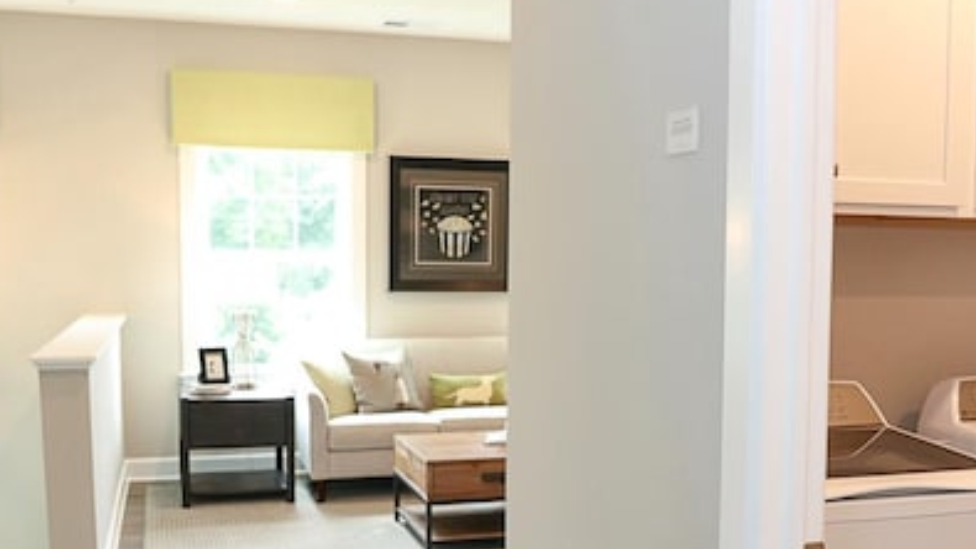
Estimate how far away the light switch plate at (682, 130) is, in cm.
199.2
